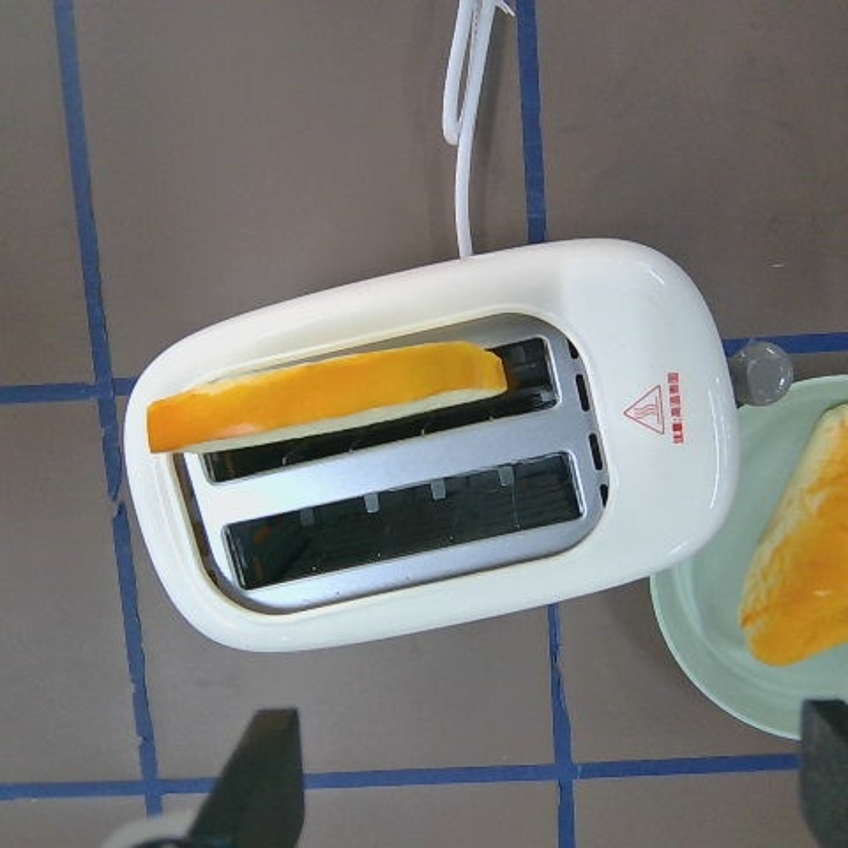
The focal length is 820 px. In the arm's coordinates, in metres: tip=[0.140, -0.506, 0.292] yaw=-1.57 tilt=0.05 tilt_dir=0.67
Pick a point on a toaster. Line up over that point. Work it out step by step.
Toaster: pixel (580, 481)
Spot straight below the gripper: (531, 557)
Error right in the image: about 0.019 m
Error up in the image: about 0.027 m
Image right, in the arm's axes = (cos(yaw), sin(yaw)) = (cos(-1.57), sin(-1.57)) = (0.001, -1.000)
Image up, in the arm's axes = (-sin(yaw), cos(yaw)) = (1.000, 0.001)
Move = error right * image right + error up * image up = 0.019 * (0.001, -1.000) + 0.027 * (1.000, 0.001) = (0.027, -0.019) m
New position = tip + move = (0.140, -0.506) + (0.027, -0.019) = (0.167, -0.525) m
Distance to move = sqrt(0.027^2 + (-0.019)^2) = 0.033 m
Already lined up (within 0.02 m)? 0.033 >= 0.02, so no
